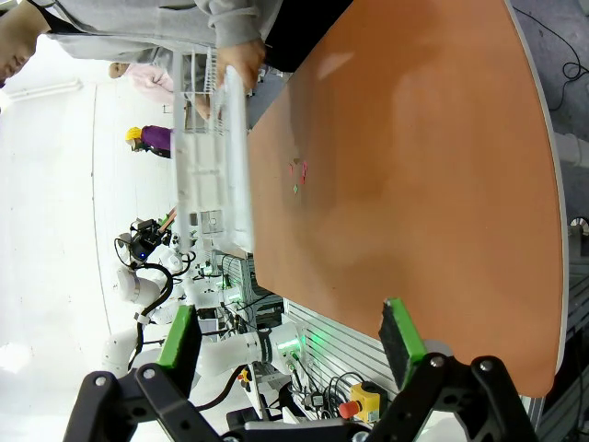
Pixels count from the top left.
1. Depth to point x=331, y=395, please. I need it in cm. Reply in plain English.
Approximately 95 cm.
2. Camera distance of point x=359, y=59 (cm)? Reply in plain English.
Around 54 cm.
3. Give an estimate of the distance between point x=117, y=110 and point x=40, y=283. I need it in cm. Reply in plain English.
Looks like 283 cm.
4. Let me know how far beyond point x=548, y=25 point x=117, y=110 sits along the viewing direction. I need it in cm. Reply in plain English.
My estimate is 348 cm.
